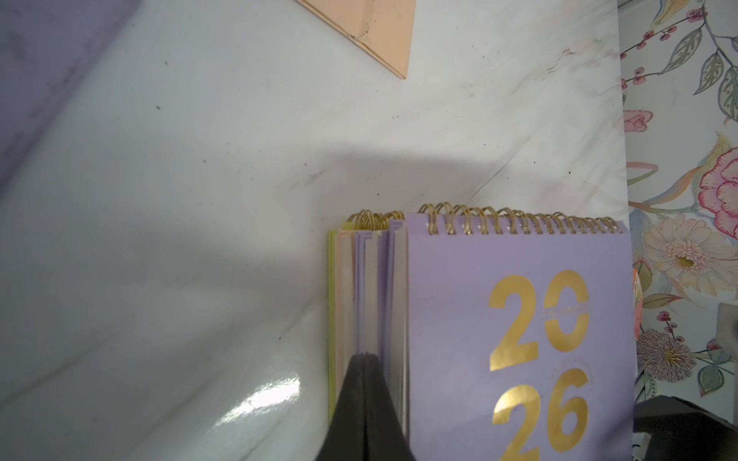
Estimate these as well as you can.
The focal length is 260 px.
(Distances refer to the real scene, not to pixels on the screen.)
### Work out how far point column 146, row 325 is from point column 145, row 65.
0.088 metres

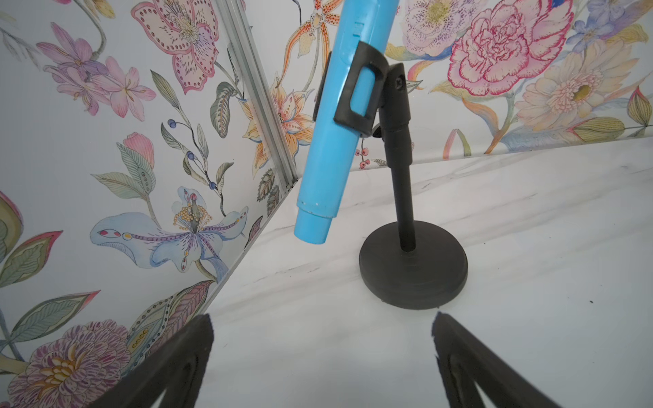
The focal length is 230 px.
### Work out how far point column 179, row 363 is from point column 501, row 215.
0.335 metres

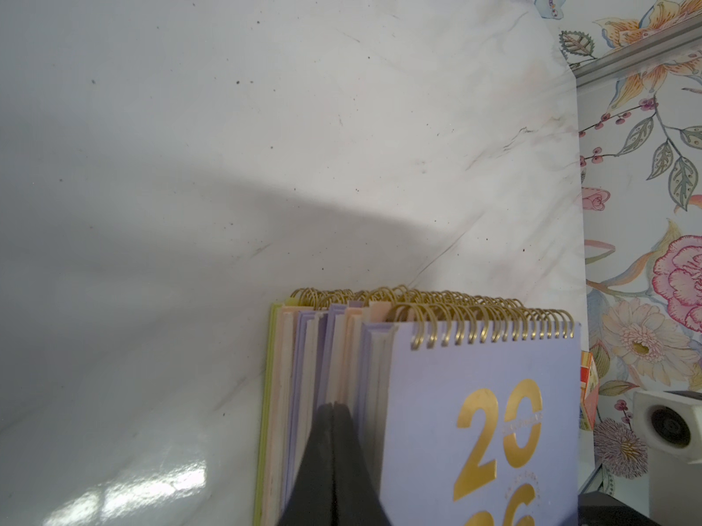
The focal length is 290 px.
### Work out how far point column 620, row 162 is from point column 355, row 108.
0.690 metres

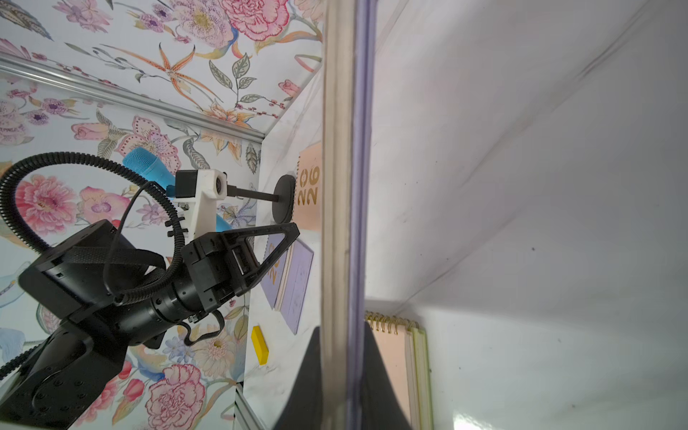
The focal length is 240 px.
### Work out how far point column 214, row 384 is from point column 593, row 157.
0.897 metres

